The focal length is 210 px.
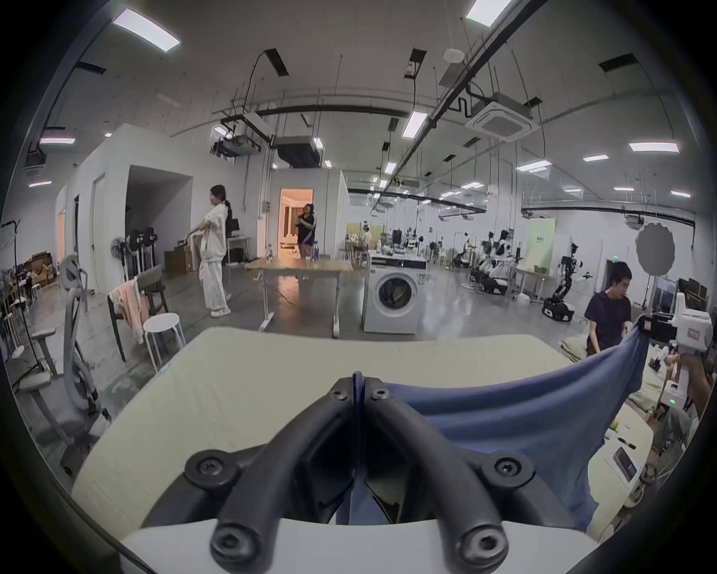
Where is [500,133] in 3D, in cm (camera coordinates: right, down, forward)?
(254.5, -277.3, 257.7)

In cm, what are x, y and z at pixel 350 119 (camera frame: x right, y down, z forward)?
(-28.6, -587.0, 589.1)

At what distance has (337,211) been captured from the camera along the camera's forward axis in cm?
649.5

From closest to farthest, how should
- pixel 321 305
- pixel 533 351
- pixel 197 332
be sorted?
1. pixel 533 351
2. pixel 197 332
3. pixel 321 305

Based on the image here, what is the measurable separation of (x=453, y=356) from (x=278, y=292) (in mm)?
3076

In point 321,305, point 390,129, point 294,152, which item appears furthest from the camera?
point 390,129

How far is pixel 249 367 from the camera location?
2.229 feet

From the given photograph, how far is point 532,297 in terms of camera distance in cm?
420.6

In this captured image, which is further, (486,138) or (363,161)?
(363,161)

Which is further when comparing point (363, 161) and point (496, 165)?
point (363, 161)

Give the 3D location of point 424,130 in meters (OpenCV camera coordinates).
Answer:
(1.494, -3.591, 3.827)

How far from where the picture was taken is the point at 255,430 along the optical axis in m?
0.43

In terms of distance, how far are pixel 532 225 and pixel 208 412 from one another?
21.991 ft

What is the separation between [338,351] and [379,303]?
133.8 centimetres

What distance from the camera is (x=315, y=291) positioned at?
3.62 m

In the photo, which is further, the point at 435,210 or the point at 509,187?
the point at 435,210

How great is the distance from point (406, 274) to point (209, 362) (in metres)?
1.84

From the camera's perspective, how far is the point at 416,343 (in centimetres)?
100.8

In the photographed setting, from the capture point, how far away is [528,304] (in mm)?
3721

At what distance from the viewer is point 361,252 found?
6.31 meters

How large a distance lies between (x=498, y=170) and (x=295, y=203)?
7180 millimetres

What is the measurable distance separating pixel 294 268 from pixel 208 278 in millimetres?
1212

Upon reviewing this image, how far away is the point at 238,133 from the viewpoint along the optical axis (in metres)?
4.31
